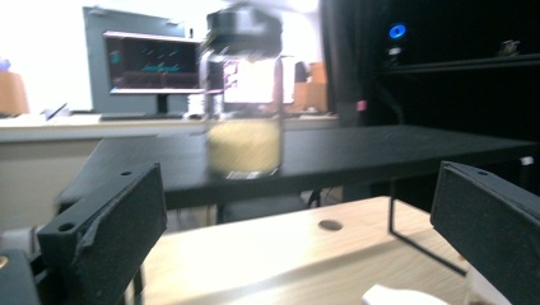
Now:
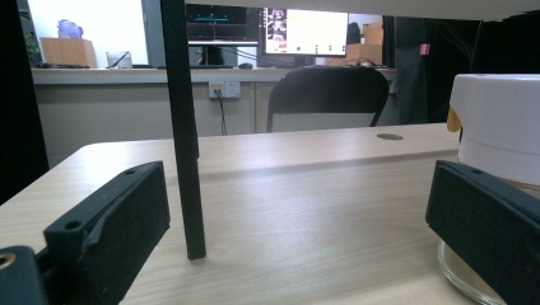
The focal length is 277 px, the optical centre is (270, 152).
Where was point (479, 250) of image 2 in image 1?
on the gripper
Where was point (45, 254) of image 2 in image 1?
on the gripper
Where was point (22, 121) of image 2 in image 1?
out of view
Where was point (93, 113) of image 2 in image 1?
[22, 171]
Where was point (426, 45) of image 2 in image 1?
[362, 102]
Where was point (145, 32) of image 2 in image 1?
[88, 65]
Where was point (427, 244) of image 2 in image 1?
out of view
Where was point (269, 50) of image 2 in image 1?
[219, 98]
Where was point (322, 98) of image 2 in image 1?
hidden
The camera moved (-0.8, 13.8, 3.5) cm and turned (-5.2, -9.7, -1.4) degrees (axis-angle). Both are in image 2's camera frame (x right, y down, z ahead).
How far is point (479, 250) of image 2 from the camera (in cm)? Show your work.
Same point in image 1: it moves with the camera, so can't triangulate
Depth by eye: about 7.2 cm
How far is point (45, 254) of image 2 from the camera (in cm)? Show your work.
Same point in image 1: it moves with the camera, so can't triangulate
Depth by eye: about 5.5 cm
